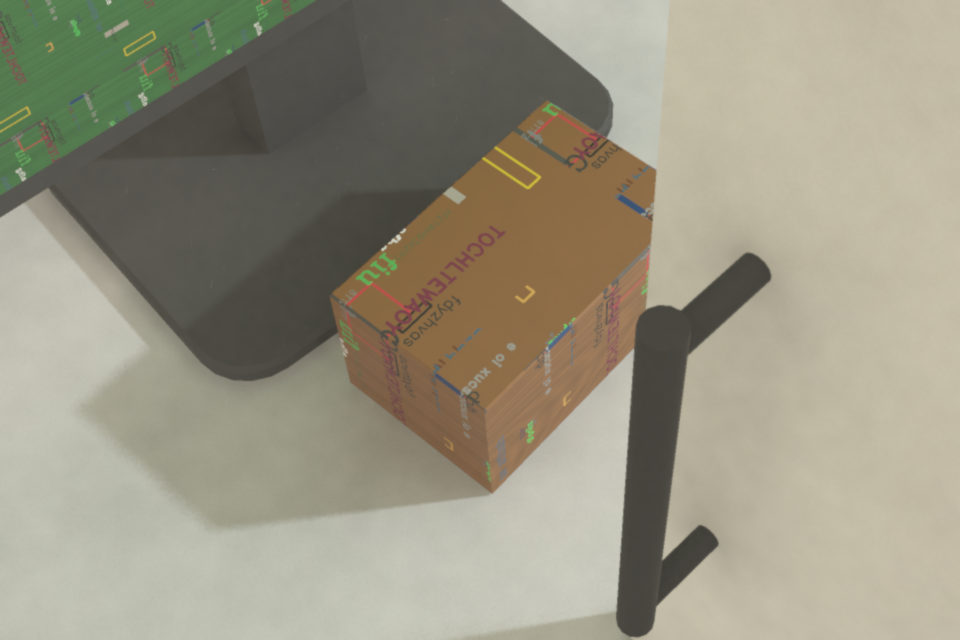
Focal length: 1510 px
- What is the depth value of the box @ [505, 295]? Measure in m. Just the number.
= 0.554
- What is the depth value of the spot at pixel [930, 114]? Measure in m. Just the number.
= 0.248
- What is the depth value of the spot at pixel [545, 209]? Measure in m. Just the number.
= 0.574
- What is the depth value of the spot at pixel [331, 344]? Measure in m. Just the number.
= 0.623
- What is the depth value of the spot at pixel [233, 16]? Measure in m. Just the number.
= 0.581
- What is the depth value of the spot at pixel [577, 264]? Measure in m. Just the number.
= 0.560
